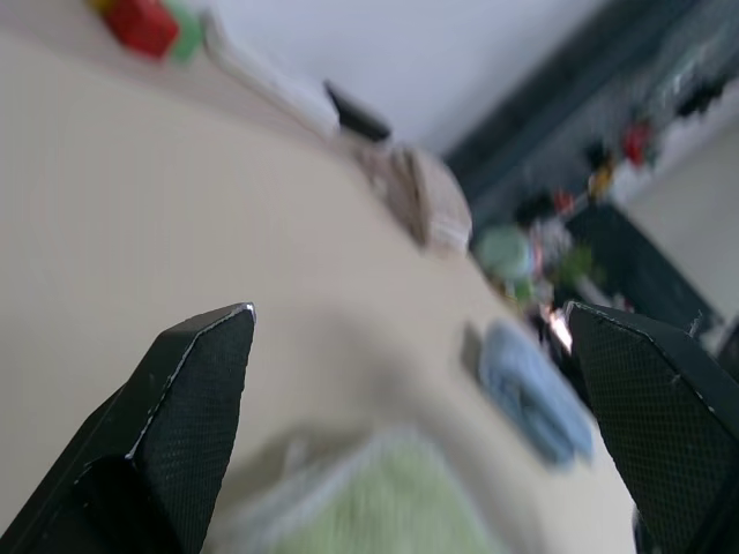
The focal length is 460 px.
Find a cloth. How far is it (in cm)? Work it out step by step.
Location: (522, 381)
Endpoints: (486, 337), (579, 454)
Span in pixels = sqrt((579 - 486)^2 + (454 - 337)^2) = 149 px
Physical span ≈ 15.5 cm
Depth = focal length * physical span / span in pixels = 460 * 15.5 / 149 = 47.9 cm
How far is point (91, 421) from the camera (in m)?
0.062
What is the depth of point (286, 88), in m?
0.584
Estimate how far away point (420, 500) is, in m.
0.232
